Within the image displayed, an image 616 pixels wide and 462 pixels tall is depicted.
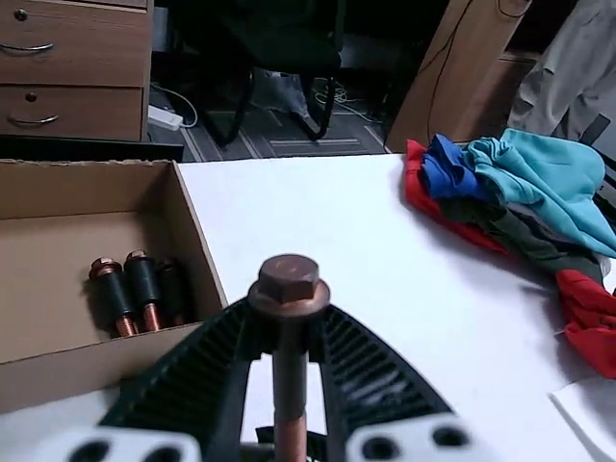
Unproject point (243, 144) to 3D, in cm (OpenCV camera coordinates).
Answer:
(-28.1, -36.7, 185.2)

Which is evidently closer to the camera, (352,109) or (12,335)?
(12,335)

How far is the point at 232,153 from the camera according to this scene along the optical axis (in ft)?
5.849

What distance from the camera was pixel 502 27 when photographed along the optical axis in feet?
5.287

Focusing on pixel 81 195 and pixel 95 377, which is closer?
pixel 95 377

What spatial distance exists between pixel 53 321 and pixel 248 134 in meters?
1.728

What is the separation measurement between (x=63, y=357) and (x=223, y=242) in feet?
0.561

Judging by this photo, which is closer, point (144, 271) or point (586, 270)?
point (144, 271)

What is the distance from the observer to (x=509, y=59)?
1701 mm

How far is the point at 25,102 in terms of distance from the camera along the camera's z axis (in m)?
1.040

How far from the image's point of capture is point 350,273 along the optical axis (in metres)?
0.387

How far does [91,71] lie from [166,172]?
0.892 metres

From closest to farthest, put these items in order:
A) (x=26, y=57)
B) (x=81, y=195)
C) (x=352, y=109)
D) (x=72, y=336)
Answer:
(x=72, y=336)
(x=81, y=195)
(x=26, y=57)
(x=352, y=109)

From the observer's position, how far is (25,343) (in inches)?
10.25

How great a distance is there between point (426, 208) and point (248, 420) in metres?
0.308

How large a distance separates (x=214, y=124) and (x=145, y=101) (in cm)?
69.6

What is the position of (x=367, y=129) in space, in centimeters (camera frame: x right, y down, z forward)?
(30.6, -53.3, 228.4)

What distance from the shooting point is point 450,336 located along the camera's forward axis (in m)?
0.365

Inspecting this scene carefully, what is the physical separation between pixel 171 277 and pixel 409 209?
0.285 m

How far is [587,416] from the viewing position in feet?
1.098

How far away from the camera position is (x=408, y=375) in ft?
0.320

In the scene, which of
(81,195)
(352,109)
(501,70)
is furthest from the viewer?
(352,109)

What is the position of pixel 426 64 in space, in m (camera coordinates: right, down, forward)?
(0.532, -0.749, 1.968)
